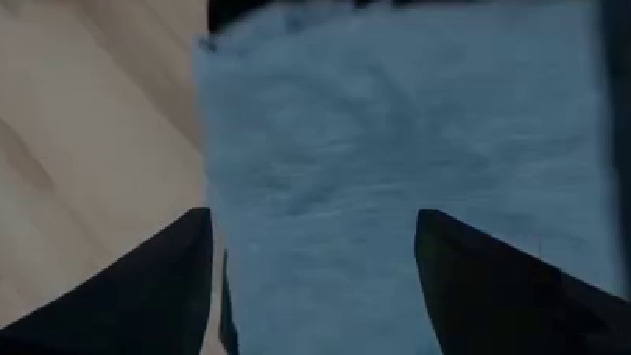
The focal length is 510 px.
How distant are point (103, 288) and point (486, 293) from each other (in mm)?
57

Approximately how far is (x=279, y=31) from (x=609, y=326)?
200mm

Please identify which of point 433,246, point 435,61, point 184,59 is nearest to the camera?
point 433,246

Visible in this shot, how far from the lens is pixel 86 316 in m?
0.060

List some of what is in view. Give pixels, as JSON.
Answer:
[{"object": "light grey T-shirt", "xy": [391, 125]}]

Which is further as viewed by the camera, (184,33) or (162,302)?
(184,33)

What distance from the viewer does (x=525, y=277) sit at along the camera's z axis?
3.05 inches

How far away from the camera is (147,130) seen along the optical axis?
0.405 meters

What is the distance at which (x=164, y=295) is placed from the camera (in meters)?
0.071

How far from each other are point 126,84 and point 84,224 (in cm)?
12.4

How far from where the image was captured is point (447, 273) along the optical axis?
0.094 m

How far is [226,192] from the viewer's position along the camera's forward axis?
0.801 feet

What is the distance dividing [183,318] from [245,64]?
0.178 meters

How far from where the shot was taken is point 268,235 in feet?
0.789

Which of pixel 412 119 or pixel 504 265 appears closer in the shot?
pixel 504 265

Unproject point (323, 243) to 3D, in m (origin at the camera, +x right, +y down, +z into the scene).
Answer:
(0.003, 0.030, 0.236)

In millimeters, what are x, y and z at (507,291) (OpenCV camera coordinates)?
(27, 16, 76)

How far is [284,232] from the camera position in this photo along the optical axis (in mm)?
239
